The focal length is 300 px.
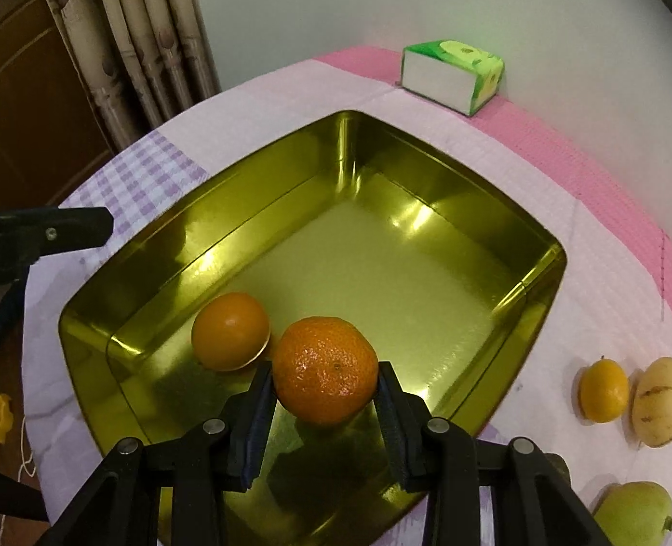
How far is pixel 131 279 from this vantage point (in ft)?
0.466

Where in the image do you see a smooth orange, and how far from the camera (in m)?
[231, 331], 0.124 m

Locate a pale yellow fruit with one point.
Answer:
(659, 402)

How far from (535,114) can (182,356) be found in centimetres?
48.8

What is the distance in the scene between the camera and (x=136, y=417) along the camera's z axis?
128 millimetres

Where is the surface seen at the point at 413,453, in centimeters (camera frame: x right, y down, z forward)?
(2.1, 4.7, 6.6)

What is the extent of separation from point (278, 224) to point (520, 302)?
0.166 meters

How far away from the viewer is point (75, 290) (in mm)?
171

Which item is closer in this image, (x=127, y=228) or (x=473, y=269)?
(x=473, y=269)

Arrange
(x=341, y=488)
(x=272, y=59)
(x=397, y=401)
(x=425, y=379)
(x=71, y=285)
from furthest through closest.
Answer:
1. (x=272, y=59)
2. (x=71, y=285)
3. (x=425, y=379)
4. (x=341, y=488)
5. (x=397, y=401)

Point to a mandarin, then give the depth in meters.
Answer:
(325, 369), 0.094 meters

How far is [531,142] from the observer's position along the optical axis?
0.269 metres

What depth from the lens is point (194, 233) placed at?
0.539 feet

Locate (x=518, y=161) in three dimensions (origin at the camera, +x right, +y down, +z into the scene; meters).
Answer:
(0.186, -0.117, 0.246)

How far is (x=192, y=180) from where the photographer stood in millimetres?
223

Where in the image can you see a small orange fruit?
(603, 390)

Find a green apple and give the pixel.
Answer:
[635, 521]

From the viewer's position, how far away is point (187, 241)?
0.163 m

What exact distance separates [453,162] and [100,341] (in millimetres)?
242

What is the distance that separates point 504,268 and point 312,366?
14.8 centimetres

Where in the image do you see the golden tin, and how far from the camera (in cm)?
(545,275), 14.0 cm

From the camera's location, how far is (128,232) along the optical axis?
0.198m

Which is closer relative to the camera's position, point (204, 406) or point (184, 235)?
point (204, 406)
